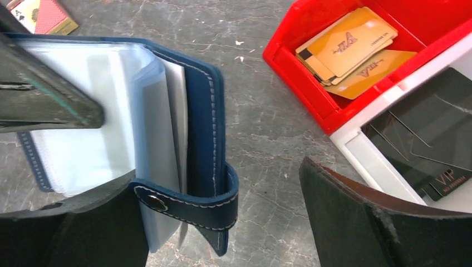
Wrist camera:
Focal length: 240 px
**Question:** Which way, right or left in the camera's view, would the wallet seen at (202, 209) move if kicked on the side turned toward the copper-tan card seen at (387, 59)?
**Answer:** Left

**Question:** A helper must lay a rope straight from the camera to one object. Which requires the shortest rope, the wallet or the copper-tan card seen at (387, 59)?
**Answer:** The wallet

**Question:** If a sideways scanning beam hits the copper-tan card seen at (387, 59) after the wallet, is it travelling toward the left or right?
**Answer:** Right

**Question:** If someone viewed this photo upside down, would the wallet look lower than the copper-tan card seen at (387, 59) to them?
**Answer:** No

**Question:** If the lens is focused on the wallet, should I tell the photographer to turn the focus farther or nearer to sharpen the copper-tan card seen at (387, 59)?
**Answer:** Farther

